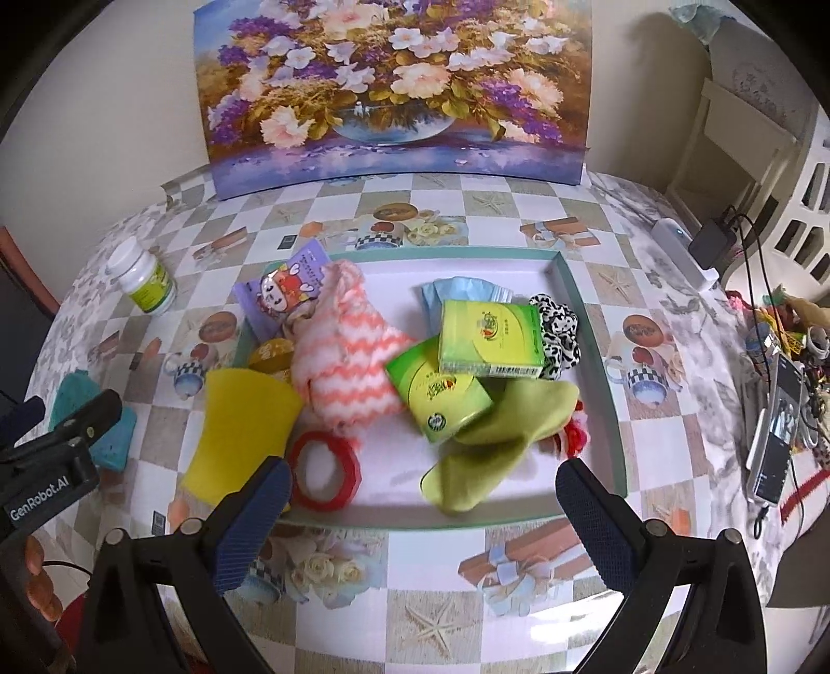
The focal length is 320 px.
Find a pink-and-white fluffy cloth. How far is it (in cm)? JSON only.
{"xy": [344, 347], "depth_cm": 19.9}
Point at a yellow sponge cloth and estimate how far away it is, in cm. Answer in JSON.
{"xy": [252, 410], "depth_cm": 19.0}
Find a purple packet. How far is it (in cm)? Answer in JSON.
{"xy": [269, 298], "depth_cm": 24.6}
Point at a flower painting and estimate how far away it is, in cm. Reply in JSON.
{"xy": [384, 99], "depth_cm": 31.9}
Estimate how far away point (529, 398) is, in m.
0.182
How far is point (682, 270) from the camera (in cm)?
30.8
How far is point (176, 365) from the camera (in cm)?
26.8
